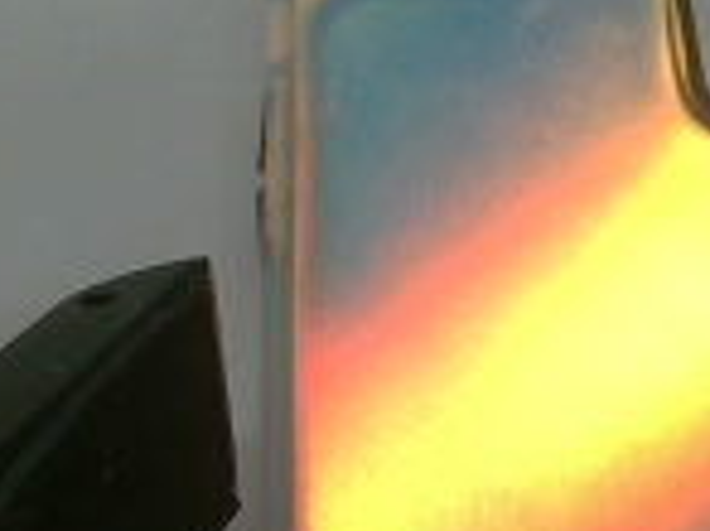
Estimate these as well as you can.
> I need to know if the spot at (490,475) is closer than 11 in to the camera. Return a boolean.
True
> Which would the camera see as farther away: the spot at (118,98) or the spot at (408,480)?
The spot at (118,98).
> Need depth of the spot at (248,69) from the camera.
Approx. 5.5 in.
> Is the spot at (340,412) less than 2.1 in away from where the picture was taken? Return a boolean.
False
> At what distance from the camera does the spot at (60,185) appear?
Approx. 5.3 in.
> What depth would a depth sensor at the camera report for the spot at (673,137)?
Approx. 5.1 in.
